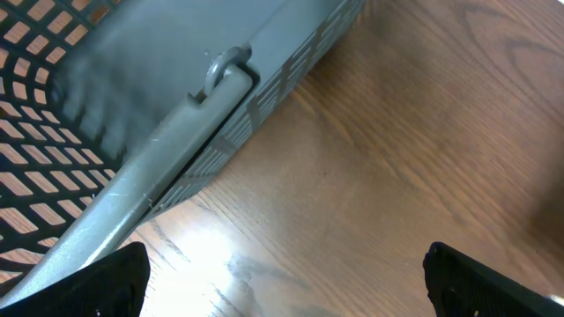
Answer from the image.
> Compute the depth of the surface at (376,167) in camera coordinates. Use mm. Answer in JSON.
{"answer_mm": 380}
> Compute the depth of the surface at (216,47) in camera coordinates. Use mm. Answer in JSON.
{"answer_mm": 369}
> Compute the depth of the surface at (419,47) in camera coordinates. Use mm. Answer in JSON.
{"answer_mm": 397}
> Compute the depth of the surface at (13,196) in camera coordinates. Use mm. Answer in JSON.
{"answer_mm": 200}
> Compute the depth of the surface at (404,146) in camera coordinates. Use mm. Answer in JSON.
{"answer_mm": 383}
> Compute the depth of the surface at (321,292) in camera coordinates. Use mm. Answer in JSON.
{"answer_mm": 363}
